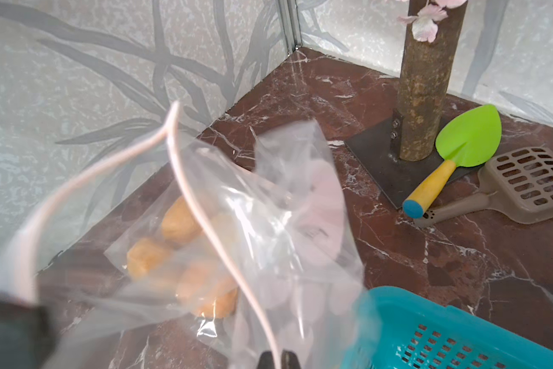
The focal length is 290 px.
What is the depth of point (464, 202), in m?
0.358
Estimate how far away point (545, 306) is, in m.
0.290
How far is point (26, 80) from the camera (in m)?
0.410
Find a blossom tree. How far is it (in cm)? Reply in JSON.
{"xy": [431, 75], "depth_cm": 30.7}
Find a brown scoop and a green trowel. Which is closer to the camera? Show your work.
Brown scoop: pixel (539, 184), depth ≈ 33.7 cm
Green trowel: pixel (469, 138), depth ≈ 40.1 cm
Comparison: 33.7 < 40.1
Answer: brown scoop
